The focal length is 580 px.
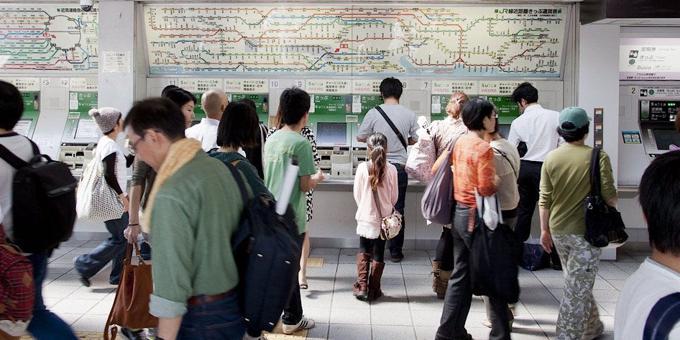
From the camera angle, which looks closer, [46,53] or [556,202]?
[556,202]

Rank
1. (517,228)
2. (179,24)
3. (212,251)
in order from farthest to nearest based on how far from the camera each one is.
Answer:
1. (179,24)
2. (517,228)
3. (212,251)

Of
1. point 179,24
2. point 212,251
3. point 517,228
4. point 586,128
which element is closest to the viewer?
point 212,251

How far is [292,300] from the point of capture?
3681 millimetres

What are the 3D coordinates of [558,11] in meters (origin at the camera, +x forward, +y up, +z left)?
(6.06, 1.66, -2.30)

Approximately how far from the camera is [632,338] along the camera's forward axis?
1.33 metres

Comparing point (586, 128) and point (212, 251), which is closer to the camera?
point (212, 251)

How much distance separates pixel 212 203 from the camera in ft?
6.09

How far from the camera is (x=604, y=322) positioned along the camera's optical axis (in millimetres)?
4058

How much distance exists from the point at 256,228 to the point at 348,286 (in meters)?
3.10

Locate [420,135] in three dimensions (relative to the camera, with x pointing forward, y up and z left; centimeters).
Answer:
(489, 29, -68)

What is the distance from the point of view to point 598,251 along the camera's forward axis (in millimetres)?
3370

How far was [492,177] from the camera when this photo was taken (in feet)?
10.7

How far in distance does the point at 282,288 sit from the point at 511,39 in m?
5.06

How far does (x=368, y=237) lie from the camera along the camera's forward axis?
4.35 m

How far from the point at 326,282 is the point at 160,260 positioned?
3238 mm

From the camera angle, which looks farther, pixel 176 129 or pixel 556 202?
pixel 556 202

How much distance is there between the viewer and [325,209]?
6100 millimetres

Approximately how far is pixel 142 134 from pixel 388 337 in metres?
2.40

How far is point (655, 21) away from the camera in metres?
5.58

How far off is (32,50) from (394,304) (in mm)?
4945

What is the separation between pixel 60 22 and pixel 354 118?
3.43 meters

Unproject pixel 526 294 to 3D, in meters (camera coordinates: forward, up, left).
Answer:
(4.71, -1.02, -1.52)
